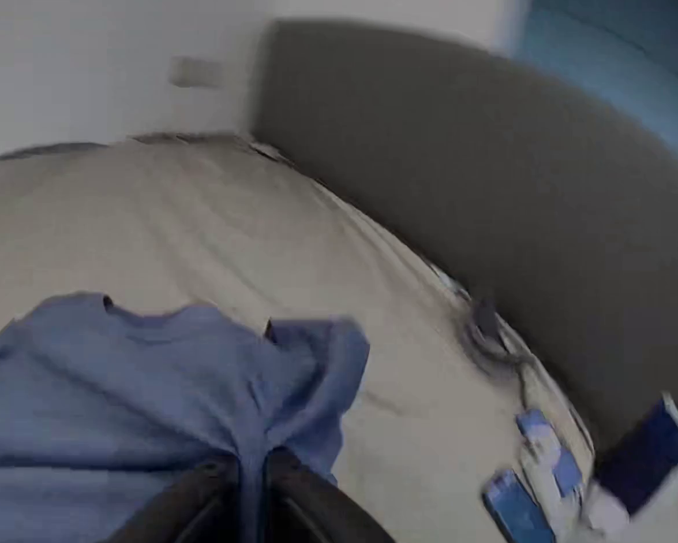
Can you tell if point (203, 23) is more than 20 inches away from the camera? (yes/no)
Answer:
yes
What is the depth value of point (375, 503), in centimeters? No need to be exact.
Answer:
approximately 28 centimeters
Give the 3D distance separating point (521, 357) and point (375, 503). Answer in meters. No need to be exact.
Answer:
approximately 0.42 meters
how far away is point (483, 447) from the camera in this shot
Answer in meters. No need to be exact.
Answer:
approximately 0.39 meters
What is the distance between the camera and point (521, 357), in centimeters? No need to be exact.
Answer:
approximately 56 centimeters
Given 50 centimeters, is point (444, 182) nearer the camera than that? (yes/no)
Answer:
no
